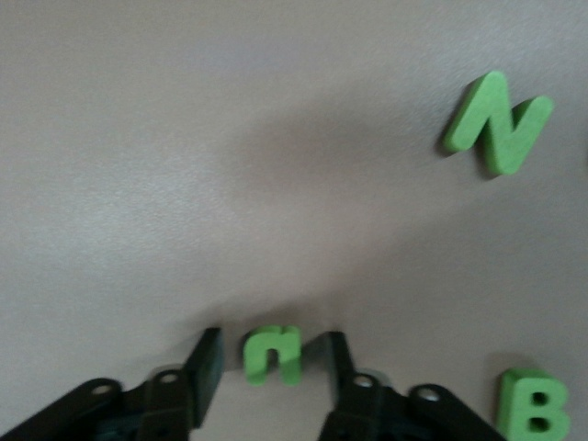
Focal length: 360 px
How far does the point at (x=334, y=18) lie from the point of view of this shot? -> Measured from the camera, the point at (x=334, y=18) is 13 cm away.
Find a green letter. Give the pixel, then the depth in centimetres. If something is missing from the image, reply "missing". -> (x=273, y=341), 15 cm
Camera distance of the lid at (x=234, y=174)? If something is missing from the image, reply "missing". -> missing
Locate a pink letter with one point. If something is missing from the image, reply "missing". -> missing
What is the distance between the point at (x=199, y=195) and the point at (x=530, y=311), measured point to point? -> In the real scene, the point at (x=199, y=195) and the point at (x=530, y=311) are separated by 15 cm, point to point.
